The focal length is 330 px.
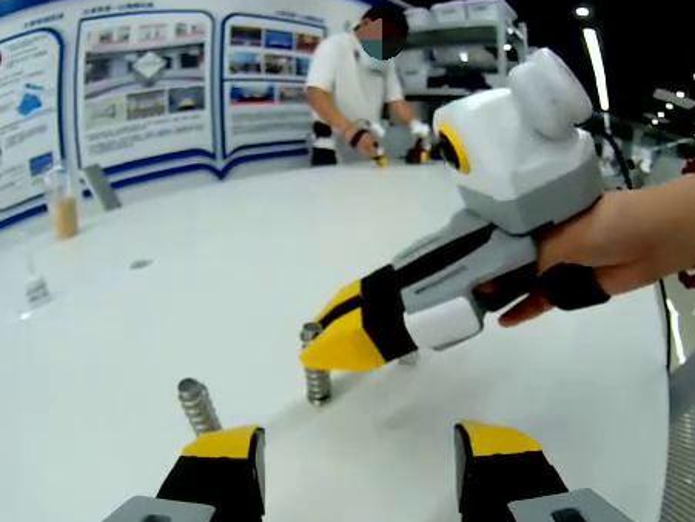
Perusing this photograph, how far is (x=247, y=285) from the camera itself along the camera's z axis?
1.155 feet

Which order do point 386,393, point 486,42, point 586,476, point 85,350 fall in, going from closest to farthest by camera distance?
point 586,476, point 386,393, point 85,350, point 486,42

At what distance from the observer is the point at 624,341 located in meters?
0.23

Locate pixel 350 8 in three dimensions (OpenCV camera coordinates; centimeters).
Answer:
(1.7, -238.1, 240.1)

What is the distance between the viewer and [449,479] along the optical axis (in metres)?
0.14

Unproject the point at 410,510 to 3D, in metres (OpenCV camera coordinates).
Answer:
(0.031, 0.123, 0.124)

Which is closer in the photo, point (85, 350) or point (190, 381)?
point (190, 381)

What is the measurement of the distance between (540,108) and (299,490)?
8.19 inches

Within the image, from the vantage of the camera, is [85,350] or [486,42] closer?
[85,350]

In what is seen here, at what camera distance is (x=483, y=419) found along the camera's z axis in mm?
177

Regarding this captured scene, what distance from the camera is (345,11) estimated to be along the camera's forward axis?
7.817ft

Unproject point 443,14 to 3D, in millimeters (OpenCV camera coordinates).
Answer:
(741, -1968, 1970)

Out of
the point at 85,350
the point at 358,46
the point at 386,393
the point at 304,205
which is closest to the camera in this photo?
the point at 386,393

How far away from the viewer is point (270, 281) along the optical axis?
1.193 feet

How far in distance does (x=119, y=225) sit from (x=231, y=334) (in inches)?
23.15

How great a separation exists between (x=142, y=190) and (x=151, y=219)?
1.50 meters

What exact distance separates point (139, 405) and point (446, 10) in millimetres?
2884

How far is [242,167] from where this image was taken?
2298mm

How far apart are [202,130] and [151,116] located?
39.1 centimetres

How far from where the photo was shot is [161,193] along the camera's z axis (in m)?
1.91

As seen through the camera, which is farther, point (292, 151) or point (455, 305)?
point (292, 151)

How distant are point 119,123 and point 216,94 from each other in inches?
27.94

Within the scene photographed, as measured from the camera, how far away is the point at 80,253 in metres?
0.47
